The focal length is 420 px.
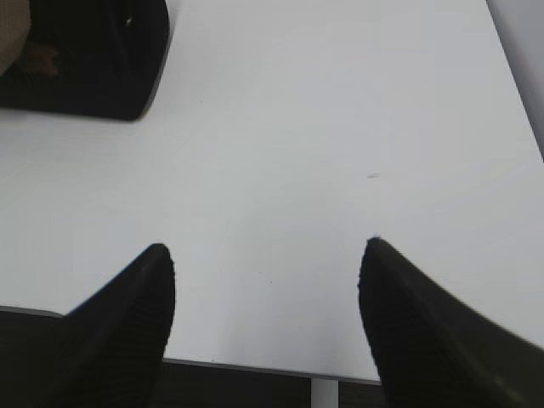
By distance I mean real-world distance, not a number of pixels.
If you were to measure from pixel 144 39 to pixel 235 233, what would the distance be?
21.8 cm

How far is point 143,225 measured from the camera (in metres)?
0.353

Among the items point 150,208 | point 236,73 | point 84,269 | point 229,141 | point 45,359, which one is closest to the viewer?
point 45,359

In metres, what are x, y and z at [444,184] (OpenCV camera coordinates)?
(0.162, -0.004, 0.398)

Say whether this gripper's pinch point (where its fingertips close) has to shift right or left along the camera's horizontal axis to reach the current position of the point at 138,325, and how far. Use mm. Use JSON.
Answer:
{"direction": "left", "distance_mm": 28}

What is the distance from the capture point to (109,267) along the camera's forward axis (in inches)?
13.03

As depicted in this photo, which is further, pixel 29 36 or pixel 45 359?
pixel 29 36

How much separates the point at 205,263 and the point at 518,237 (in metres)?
0.275

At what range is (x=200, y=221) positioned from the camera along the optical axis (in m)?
0.359

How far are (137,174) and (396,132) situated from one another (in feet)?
0.854

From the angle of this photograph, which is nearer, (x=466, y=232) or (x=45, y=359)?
(x=45, y=359)

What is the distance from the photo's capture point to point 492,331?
0.076 metres

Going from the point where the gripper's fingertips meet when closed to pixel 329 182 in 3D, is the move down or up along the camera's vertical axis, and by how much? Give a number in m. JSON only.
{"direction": "up", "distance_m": 0.031}

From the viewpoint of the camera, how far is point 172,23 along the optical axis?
503 mm

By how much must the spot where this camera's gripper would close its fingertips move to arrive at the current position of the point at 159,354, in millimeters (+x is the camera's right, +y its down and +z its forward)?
(-28, 16, -15)

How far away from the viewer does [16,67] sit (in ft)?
1.211

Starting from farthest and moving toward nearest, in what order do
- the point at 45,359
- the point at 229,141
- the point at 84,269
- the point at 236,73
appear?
the point at 236,73, the point at 229,141, the point at 84,269, the point at 45,359

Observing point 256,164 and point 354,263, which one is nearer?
point 354,263

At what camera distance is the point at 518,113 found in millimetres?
459

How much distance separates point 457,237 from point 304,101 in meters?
0.203

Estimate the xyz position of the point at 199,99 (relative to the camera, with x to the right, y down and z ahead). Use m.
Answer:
(-0.078, -0.093, 0.438)

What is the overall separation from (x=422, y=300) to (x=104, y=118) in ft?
1.286

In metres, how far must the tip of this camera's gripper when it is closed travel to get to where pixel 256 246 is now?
0.229

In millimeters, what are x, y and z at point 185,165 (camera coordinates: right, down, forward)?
(-83, -22, 390)

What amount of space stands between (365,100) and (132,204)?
10.41 inches

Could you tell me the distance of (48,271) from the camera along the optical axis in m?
0.325

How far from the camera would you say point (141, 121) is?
416mm
